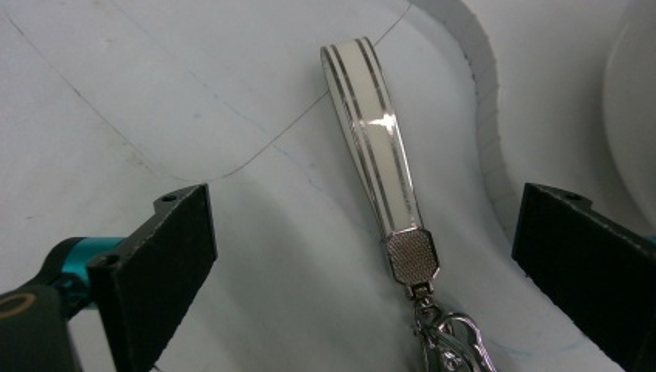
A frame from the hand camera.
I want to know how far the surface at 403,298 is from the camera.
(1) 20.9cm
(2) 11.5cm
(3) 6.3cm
(2) 11.5cm
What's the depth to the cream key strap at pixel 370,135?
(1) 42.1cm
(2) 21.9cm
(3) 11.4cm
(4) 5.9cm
(3) 11.4cm
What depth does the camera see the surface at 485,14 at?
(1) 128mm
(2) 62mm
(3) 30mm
(1) 128mm
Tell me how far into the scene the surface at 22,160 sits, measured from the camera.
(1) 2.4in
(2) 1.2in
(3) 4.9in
(3) 4.9in
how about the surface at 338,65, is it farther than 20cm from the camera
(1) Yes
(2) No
(2) No
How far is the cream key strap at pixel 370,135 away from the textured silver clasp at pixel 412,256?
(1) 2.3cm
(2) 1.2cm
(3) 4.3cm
(3) 4.3cm
